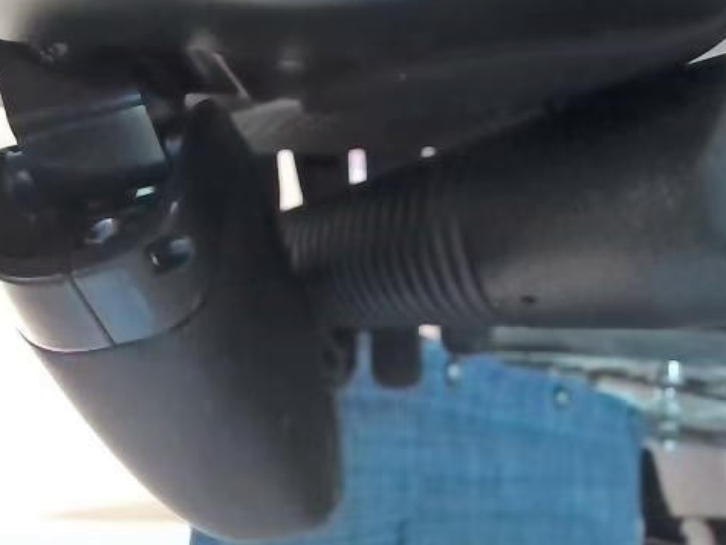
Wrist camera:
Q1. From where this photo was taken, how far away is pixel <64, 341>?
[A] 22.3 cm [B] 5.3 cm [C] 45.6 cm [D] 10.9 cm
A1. B

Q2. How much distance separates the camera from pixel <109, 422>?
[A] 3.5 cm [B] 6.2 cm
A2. B

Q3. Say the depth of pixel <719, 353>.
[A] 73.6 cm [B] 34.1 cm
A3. B

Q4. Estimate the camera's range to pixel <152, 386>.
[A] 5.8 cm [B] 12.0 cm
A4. A

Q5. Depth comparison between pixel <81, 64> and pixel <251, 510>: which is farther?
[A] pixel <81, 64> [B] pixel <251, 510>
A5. B

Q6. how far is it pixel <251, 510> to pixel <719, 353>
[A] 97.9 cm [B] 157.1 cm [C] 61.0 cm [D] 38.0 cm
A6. D

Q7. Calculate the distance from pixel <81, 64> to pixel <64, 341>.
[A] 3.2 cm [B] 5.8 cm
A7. A

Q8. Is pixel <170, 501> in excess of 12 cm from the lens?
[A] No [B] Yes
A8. A

